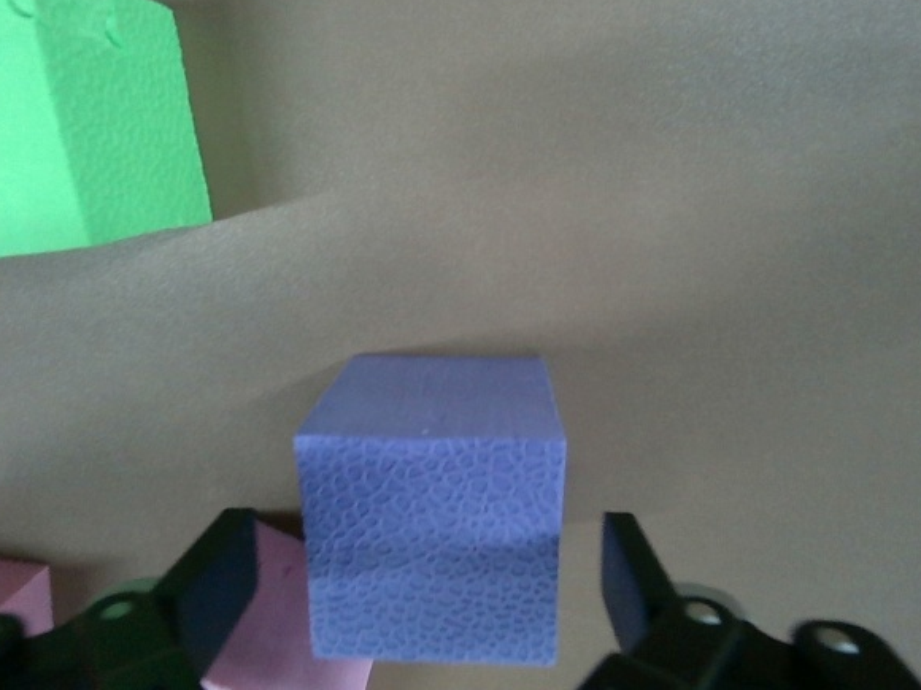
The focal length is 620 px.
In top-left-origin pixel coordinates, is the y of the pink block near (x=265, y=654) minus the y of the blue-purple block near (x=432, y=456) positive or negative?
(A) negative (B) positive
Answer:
B
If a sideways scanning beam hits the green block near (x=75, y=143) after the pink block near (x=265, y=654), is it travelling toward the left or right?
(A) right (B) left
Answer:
B
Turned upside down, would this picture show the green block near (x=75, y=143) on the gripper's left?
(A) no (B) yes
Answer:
A
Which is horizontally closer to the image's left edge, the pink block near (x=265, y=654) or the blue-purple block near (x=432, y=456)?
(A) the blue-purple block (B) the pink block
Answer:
B
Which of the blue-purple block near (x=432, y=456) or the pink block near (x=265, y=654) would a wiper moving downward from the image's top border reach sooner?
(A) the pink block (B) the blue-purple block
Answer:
B
